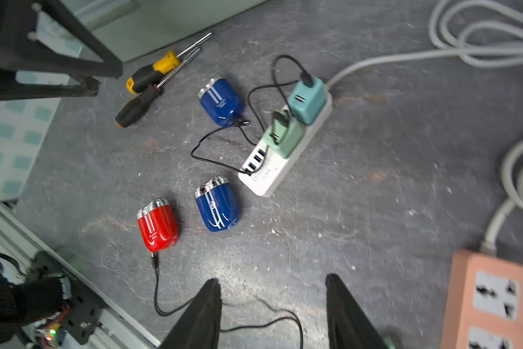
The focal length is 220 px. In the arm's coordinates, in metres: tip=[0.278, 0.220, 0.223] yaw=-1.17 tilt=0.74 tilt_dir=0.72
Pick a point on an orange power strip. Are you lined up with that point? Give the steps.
Orange power strip: pixel (490, 283)
Spot straight below the gripper: (315, 250)
Error right in the image ≈ 0.170 m
Error up in the image ≈ -0.020 m
Image right, in the arm's axes = (cos(yaw), sin(yaw)) = (cos(-1.17), sin(-1.17)) = (0.390, -0.921)
Image up, in the arm's axes = (-sin(yaw), cos(yaw)) = (0.921, 0.390)
Move = error right × image right + error up × image up = 0.170 × (0.390, -0.921) + (-0.020) × (0.921, 0.390) = (0.048, -0.164) m
Goal = tip + move = (0.278, 0.220) + (0.048, -0.164) = (0.326, 0.056) m
Distance to move = √(0.048² + (-0.164)²) = 0.171 m
Lined up (within 0.02 m)? 0.171 ≥ 0.02, so no
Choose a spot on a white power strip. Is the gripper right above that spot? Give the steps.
White power strip: pixel (263, 181)
Spot straight below the gripper: (315, 250)
Error right in the image ≈ -0.062 m
Error up in the image ≈ 0.084 m
Image right, in the arm's axes = (cos(yaw), sin(yaw)) = (cos(-1.17), sin(-1.17)) = (0.390, -0.921)
Image up, in the arm's axes = (-sin(yaw), cos(yaw)) = (0.921, 0.390)
Move = error right × image right + error up × image up = -0.062 × (0.390, -0.921) + 0.084 × (0.921, 0.390) = (0.053, 0.090) m
Goal = tip + move = (0.278, 0.220) + (0.053, 0.090) = (0.331, 0.310) m
Distance to move = √(0.053² + 0.090²) = 0.104 m
Lined up (within 0.02 m)? 0.104 ≥ 0.02, so no
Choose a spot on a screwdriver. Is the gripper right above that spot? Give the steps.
Screwdriver: pixel (135, 108)
Spot straight below the gripper: (315, 250)
Error right in the image ≈ -0.308 m
Error up in the image ≈ 0.221 m
Image right, in the arm's axes = (cos(yaw), sin(yaw)) = (cos(-1.17), sin(-1.17)) = (0.390, -0.921)
Image up, in the arm's axes = (-sin(yaw), cos(yaw)) = (0.921, 0.390)
Move = error right × image right + error up × image up = -0.308 × (0.390, -0.921) + 0.221 × (0.921, 0.390) = (0.083, 0.370) m
Goal = tip + move = (0.278, 0.220) + (0.083, 0.370) = (0.361, 0.590) m
Distance to move = √(0.083² + 0.370²) = 0.379 m
Lined up (within 0.02 m)? 0.379 ≥ 0.02, so no
